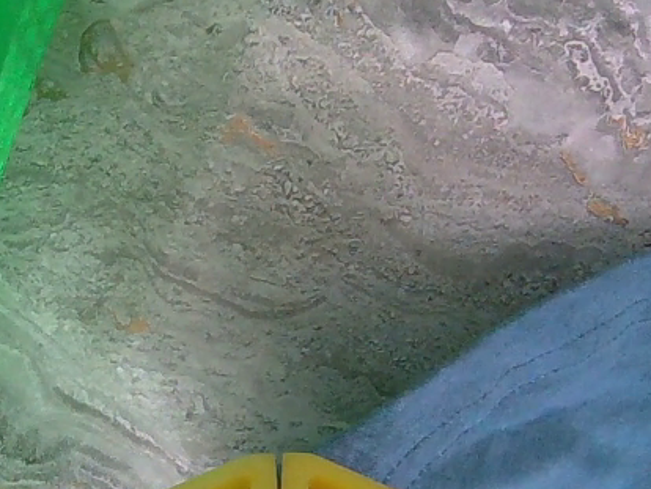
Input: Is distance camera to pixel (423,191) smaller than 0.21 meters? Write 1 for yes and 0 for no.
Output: 1
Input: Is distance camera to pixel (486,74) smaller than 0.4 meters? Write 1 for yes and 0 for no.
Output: 1
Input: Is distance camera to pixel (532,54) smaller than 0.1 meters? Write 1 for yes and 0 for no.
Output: 0
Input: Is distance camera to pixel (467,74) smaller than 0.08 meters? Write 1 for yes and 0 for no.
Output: 0
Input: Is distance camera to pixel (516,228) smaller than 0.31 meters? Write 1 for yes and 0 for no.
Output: 1
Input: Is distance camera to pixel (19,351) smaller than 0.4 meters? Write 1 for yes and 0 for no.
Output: 1
